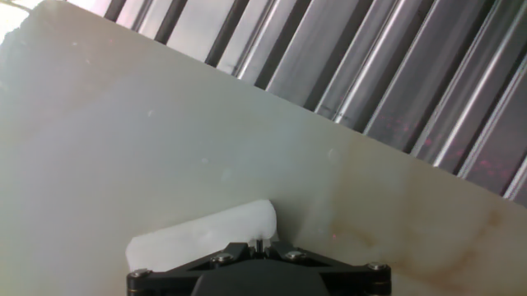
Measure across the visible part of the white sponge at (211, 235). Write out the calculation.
Real size ≈ 11.0 cm
Edges: (127, 260), (275, 217)
Apparent size = √((275 - 127)² + (260 - 217)²) = 154 px
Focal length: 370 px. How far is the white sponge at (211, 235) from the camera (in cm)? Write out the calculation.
Distance = focal length × real size / apparent size = 370 × 11.0 / 154 = 26.4 cm
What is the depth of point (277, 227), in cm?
27.9
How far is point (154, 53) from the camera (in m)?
0.271
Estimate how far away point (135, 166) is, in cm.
27.7
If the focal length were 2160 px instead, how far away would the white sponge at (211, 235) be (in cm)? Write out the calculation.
Distance = focal length × real size / apparent size = 2160 × 11.0 / 154 = 154.3 cm
